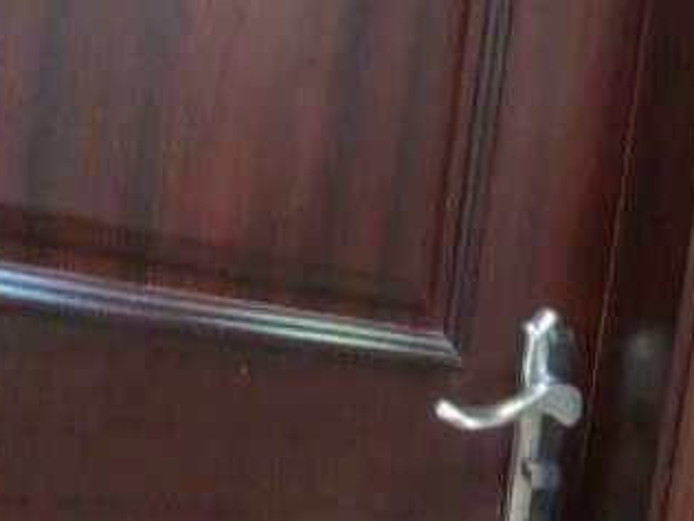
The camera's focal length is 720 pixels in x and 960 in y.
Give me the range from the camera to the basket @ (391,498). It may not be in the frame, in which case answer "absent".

absent

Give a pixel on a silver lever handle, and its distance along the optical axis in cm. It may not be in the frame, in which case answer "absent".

(517,420), 51.0 centimetres

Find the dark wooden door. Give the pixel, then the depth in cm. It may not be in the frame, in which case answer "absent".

(113,154), 46.1 centimetres

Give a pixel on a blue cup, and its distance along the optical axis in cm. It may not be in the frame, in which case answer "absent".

absent

